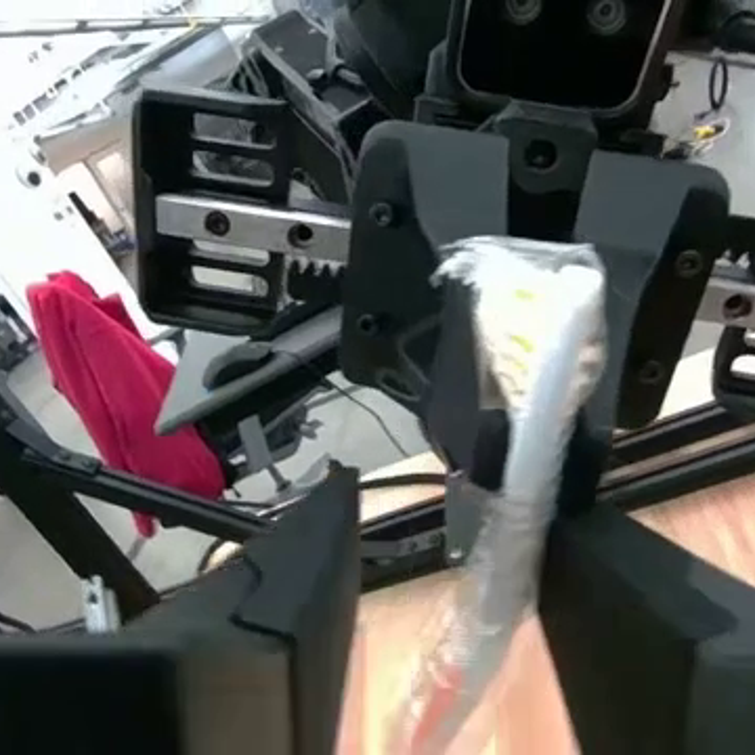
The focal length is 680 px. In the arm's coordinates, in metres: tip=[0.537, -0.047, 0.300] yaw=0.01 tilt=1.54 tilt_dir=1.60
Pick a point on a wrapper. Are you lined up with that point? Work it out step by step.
Wrapper: at (512, 525)
Going straight down, the gripper lands: below the image
Gap right in the image ≈ 0.010 m
Gap up in the image ≈ -0.016 m (measured parallel to the ground, though from here the point appears above the landing spot)
Image right, in the arm's axes = (cos(yaw), sin(yaw)) = (cos(0.01), sin(0.01)) = (1.000, 0.010)
Image up, in the arm's axes = (-sin(yaw), cos(yaw)) = (-0.010, 1.000)
Move = gap right × image right + gap up × image up = 0.010 × (1.000, 0.010) + (-0.016) × (-0.010, 1.000) = (0.010, -0.016) m
New position = tip + move = (0.537, -0.047) + (0.010, -0.016) = (0.547, -0.063) m
Distance to move = √(0.010² + (-0.016)²) = 0.019 m
Lined up (within 0.02 m)? 0.019 < 0.02, so yes
